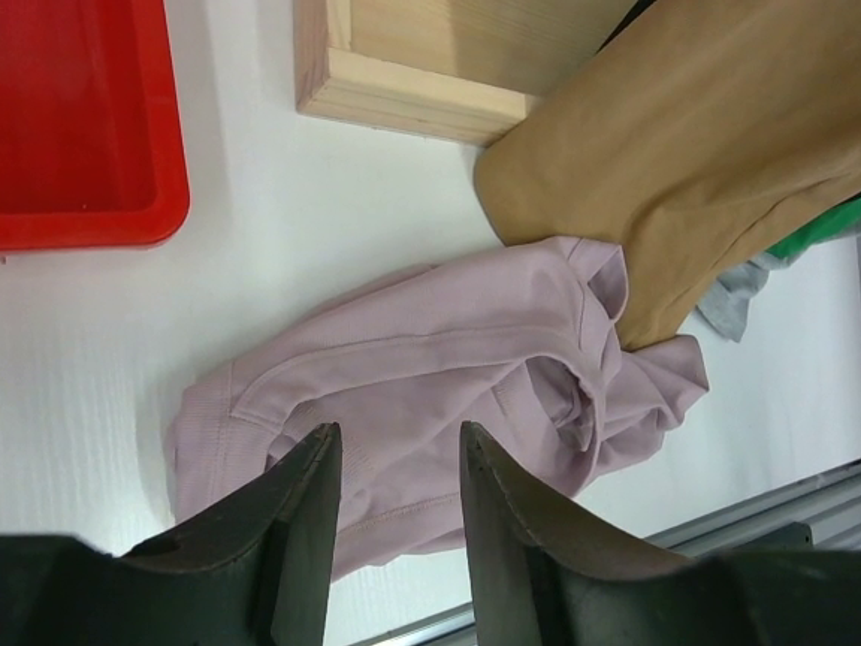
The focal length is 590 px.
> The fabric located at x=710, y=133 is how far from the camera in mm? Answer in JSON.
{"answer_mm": 362}
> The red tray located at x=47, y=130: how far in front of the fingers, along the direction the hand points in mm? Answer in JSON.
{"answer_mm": 183}
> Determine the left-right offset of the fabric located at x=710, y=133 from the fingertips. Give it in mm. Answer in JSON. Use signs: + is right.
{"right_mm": 194}
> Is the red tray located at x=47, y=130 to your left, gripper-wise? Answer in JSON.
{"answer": true}
